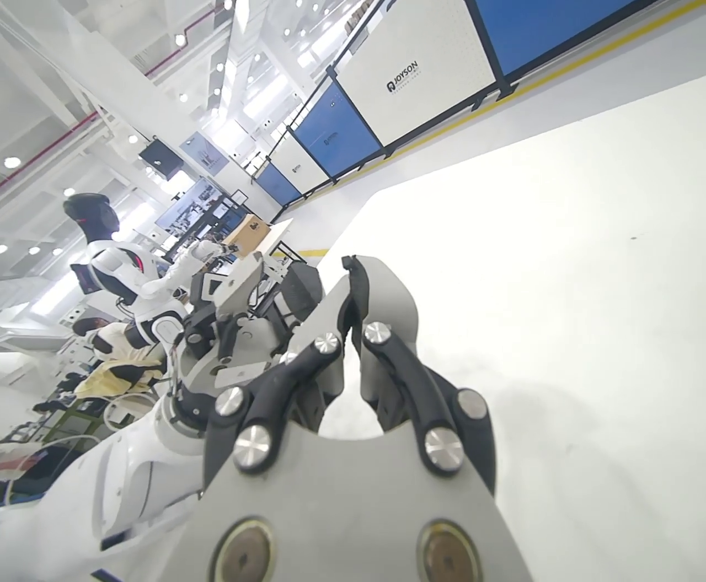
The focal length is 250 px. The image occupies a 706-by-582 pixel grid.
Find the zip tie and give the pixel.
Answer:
[345,263]

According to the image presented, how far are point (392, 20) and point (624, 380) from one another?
285.3 cm

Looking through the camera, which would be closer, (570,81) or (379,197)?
(379,197)

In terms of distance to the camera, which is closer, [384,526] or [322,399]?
[384,526]

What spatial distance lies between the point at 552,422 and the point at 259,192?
5.383 m

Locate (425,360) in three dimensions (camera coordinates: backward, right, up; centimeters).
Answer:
(-27.7, 6.1, -10.0)

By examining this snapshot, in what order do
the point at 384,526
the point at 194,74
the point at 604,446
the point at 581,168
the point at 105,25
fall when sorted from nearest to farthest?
the point at 384,526, the point at 604,446, the point at 581,168, the point at 105,25, the point at 194,74

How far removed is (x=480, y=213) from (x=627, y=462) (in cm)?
29.9

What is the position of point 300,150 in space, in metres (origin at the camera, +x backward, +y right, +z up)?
(-3.770, -1.090, 1.879)

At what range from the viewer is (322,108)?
9.881 feet

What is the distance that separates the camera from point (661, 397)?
14.9 cm

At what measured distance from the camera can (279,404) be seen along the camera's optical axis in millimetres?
66

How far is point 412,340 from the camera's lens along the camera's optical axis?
8.9 cm

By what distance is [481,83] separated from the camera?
209.9cm

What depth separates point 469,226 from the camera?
1.187 feet

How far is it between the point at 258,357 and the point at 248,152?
230.55 inches

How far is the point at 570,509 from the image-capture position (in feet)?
0.476

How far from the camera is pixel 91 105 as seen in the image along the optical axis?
11.099ft
